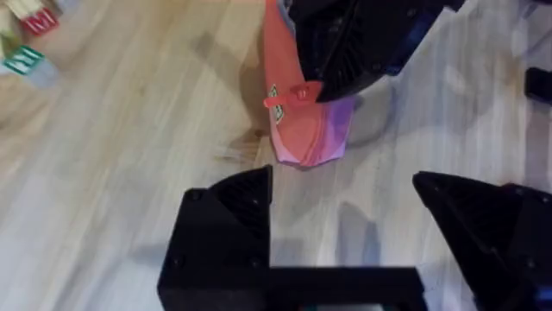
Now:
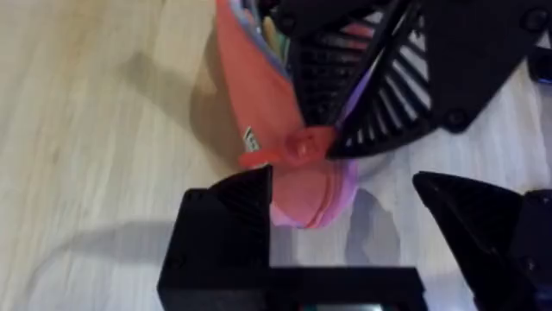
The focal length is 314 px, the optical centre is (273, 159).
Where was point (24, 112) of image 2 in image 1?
[129, 60]
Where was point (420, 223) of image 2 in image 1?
[393, 187]
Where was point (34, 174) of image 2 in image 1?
[128, 99]
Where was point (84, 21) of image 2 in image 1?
[175, 6]
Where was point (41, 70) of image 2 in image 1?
[143, 35]
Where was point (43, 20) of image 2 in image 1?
[150, 3]
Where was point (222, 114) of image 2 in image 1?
[256, 81]
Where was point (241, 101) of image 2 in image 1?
[267, 68]
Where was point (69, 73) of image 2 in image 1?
[160, 39]
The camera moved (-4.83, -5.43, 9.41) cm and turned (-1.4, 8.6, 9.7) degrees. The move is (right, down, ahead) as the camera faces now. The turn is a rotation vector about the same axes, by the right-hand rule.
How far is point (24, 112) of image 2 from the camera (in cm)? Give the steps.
Same point in image 1: (129, 60)
Lens distortion: small
Without the rotation = (129, 60) rotated by (1.4, -8.6, -9.7) degrees = (49, 75)
Disparity in y = 75 - 112 = -37 px
Pixels from centre = 75 - 159 = -84 px
Depth = (focal length * move down - pixels from centre * move ahead) / disparity = (314 * (-5.43) - (-84) * 9.41) / (-37) = (-1705.02 - (-790.44)) / (-37) = -914.58 / (-37) = 24.7 cm
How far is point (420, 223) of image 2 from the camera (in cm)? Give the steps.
Same point in image 1: (393, 187)
Lens distortion: small
Without the rotation = (393, 187) rotated by (1.4, -8.6, -9.7) degrees = (344, 162)
Disparity in x = 344 - 420 = -76 px
Pixels from centre = 344 - 273 = 71 px
Depth = (focal length * move right - pixels from centre * move ahead) / disparity = (314 * (-4.83) - 71 * 9.41) / (-76) = (-1516.62 - 668.11) / (-76) = -2184.73 / (-76) = 28.7 cm
